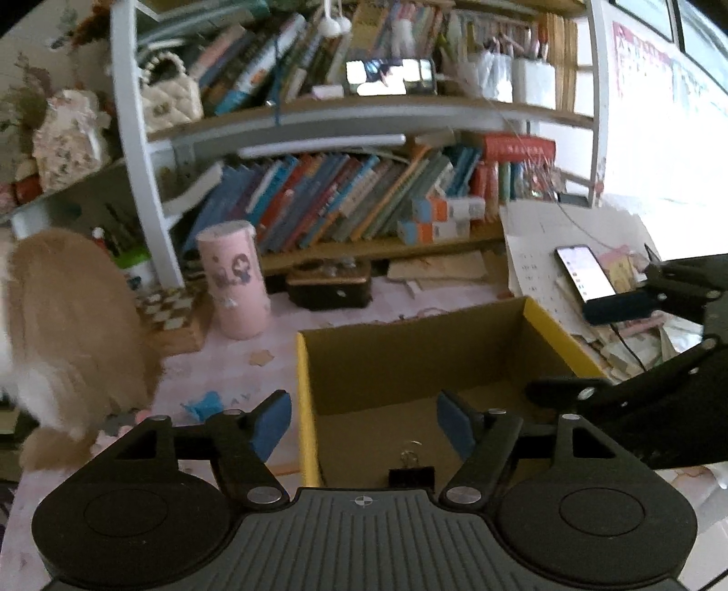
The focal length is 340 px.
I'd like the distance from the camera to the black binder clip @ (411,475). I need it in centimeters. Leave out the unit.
27
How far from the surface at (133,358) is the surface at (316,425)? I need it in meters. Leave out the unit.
0.26
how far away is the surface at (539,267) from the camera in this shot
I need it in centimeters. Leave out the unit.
50
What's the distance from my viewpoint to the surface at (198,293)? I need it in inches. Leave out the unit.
21
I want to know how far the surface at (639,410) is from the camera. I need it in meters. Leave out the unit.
0.10
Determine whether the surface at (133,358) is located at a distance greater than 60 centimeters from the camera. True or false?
False
